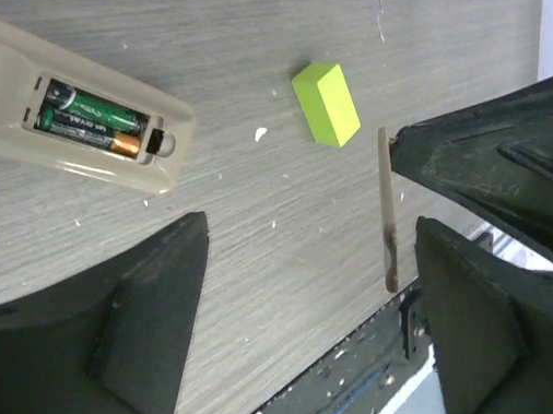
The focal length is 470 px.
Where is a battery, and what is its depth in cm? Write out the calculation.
Position in the image: (74, 102)
Edge pixels: (47, 91), (142, 129)
Size in the image = sqrt((142 - 47)**2 + (129 - 91)**2) = 102 px
Real size ~ 4.1 cm
Depth = focal length * real size / size in the image = 470 * 4.1 / 102 = 18.9 cm
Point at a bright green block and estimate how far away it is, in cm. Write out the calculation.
Position in the image: (319, 85)
Edge pixels: (312, 63), (342, 145)
Size in the image = sqrt((342 - 312)**2 + (145 - 63)**2) = 87 px
Real size ~ 5.7 cm
Depth = focal length * real size / size in the image = 470 * 5.7 / 87 = 30.8 cm
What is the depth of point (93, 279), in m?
0.092
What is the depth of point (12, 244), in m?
0.200
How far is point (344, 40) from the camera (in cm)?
34.2
